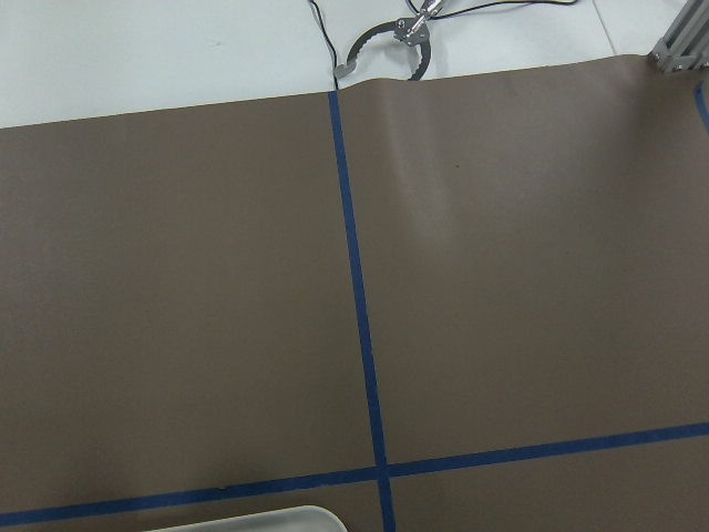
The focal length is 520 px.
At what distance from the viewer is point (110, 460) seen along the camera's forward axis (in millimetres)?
437

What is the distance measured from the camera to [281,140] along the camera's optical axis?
0.554 m

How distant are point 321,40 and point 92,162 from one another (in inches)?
14.61

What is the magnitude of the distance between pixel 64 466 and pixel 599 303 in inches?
19.52

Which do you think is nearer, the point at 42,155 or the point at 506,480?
the point at 506,480

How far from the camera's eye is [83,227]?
0.520 meters

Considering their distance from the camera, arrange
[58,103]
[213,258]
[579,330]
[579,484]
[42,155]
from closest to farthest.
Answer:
[579,484] < [579,330] < [213,258] < [42,155] < [58,103]

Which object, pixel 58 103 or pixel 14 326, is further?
pixel 58 103

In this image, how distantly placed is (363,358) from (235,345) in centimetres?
11.8

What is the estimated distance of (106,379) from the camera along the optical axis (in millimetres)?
462

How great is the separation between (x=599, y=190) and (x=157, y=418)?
477 mm

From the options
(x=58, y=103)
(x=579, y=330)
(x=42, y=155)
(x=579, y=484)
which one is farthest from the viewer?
(x=58, y=103)

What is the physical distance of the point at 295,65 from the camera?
72.5 centimetres

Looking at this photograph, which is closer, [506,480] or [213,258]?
[506,480]

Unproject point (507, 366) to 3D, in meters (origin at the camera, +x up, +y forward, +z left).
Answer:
(-0.087, 0.460, -0.136)

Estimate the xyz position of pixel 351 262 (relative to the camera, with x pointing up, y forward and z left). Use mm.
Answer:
(7, 500, 3)

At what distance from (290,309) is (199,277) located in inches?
3.75

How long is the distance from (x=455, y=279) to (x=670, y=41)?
35.4cm

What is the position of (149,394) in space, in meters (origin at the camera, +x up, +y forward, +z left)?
(-0.111, 0.457, 0.183)

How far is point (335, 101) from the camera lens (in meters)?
0.571

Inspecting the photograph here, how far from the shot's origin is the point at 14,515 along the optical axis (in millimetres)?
422

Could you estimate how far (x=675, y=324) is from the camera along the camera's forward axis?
0.471 meters

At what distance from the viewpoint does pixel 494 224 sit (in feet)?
1.681
